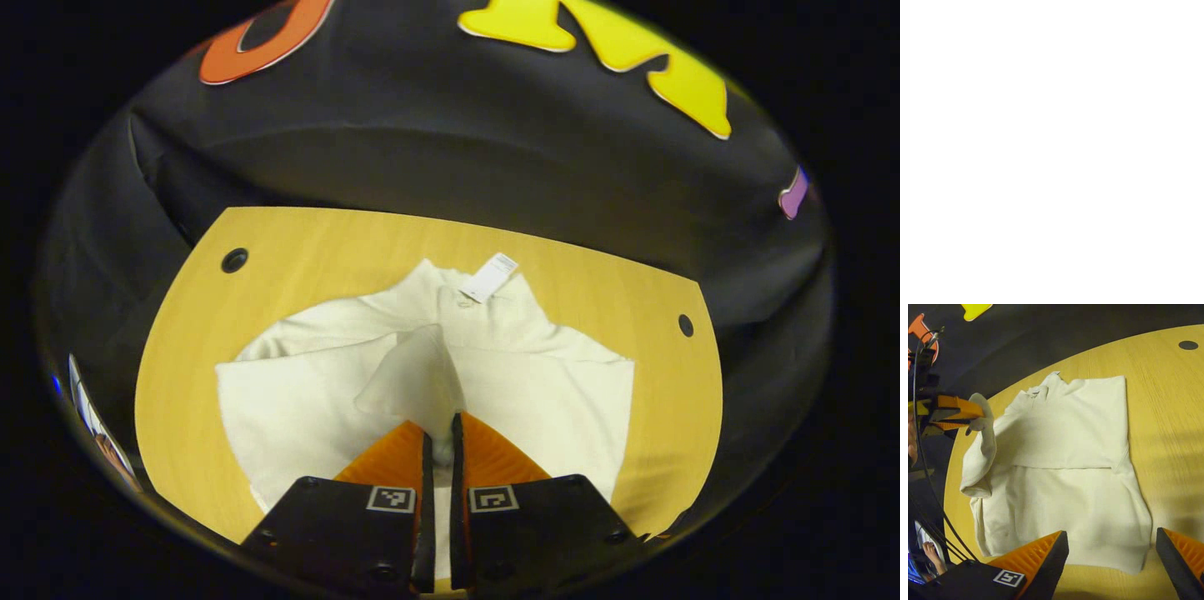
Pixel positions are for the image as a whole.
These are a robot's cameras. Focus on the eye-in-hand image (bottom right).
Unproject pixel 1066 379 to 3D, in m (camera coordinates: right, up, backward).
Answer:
(0.019, 0.248, -0.522)

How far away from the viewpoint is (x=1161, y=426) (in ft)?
0.951

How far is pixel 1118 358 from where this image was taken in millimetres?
444

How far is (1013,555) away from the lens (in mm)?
108

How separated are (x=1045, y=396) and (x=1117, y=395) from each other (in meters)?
0.226

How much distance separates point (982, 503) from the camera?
19.44 inches

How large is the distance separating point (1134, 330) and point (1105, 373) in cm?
24.0

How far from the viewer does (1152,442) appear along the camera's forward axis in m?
0.288

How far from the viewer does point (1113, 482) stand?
0.952 ft

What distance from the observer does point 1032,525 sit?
1.142ft

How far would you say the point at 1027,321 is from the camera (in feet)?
1.407

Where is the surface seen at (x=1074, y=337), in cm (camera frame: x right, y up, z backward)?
(2.7, 42.2, -49.6)

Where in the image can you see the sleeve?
(979, 459)

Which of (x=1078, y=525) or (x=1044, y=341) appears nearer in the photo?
(x=1078, y=525)

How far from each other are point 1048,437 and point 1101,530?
0.258 meters

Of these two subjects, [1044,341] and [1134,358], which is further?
[1044,341]

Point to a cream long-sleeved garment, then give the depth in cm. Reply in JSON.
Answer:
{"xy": [1070, 468], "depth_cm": 35.2}

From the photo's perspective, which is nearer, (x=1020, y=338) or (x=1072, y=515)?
(x=1072, y=515)

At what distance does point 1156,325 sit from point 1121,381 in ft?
1.063
